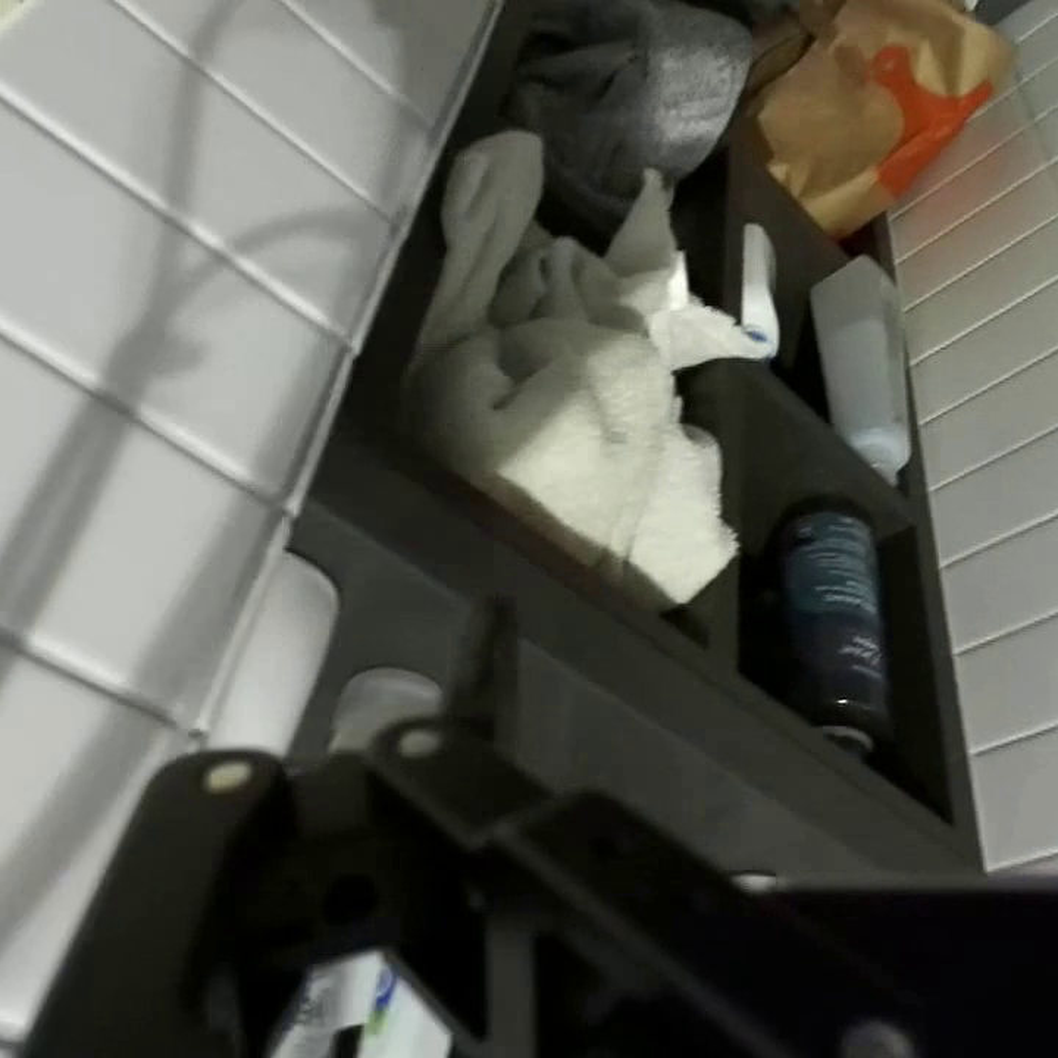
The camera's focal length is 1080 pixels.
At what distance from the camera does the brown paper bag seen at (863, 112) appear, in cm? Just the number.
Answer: 91.5
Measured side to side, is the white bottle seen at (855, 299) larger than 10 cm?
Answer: no
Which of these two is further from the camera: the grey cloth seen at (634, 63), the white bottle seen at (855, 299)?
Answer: white bottle
